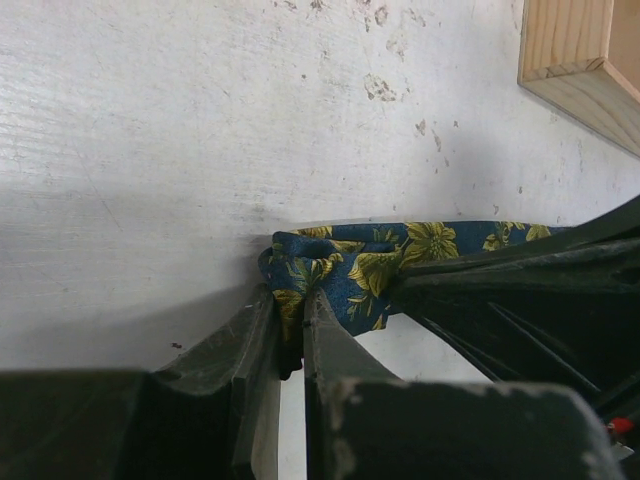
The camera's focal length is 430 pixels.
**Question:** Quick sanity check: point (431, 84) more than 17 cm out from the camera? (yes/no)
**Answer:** yes

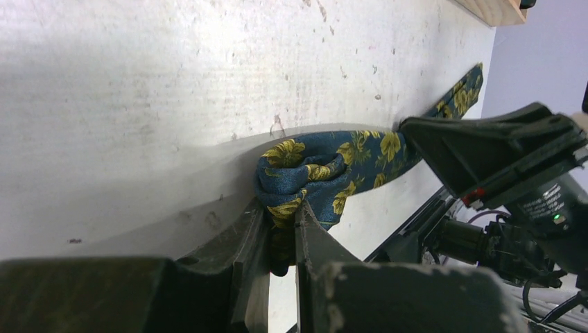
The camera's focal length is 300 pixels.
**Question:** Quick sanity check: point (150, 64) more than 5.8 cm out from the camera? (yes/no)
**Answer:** yes

